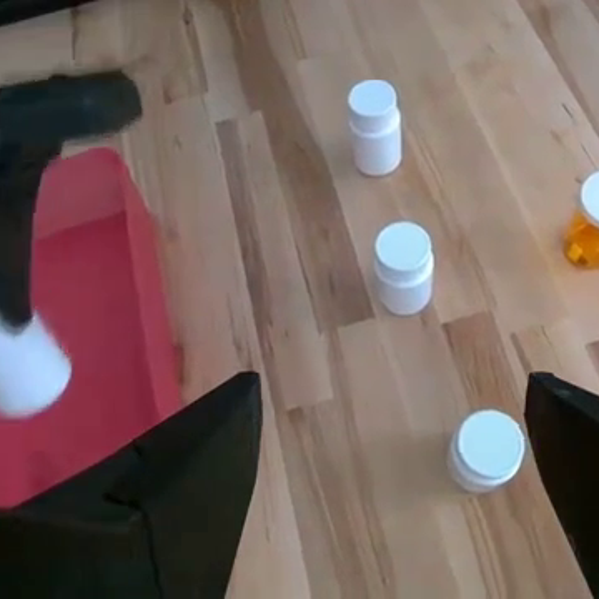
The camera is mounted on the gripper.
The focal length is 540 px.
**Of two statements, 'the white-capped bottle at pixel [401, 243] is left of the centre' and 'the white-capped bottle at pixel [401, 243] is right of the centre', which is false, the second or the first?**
the first

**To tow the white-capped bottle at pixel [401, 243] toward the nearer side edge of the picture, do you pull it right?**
yes

